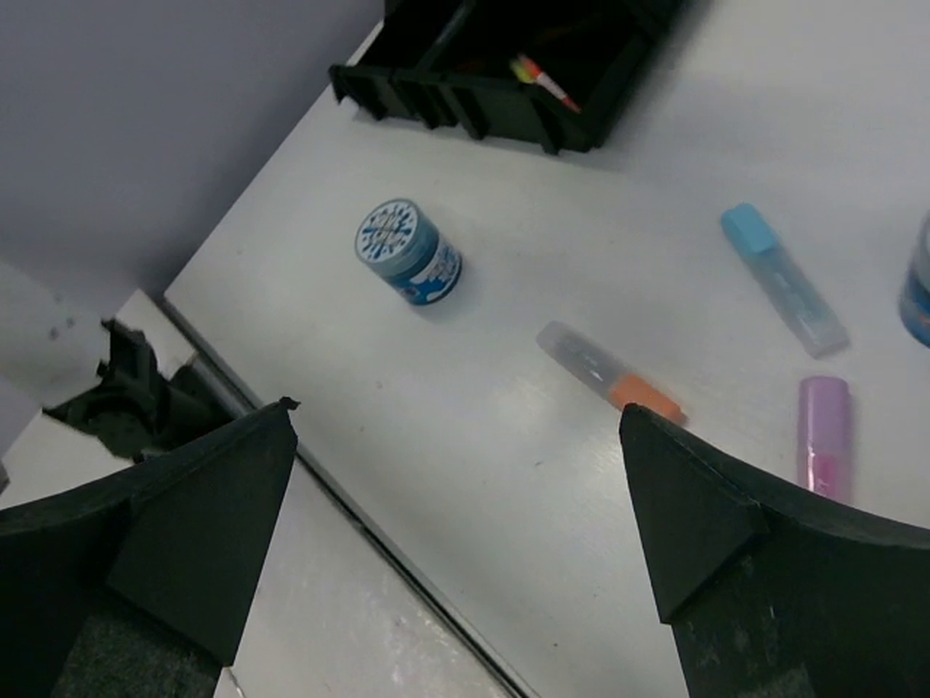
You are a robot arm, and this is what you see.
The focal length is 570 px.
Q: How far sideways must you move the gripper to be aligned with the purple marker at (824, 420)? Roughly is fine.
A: 8 inches right
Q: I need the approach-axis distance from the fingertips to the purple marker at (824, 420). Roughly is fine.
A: about 3 inches
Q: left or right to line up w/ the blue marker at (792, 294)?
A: right
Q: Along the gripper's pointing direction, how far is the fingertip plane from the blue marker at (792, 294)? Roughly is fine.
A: about 7 inches
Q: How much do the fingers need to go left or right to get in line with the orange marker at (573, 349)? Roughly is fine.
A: 3 inches right
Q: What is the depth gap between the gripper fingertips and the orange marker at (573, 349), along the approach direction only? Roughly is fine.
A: about 7 inches
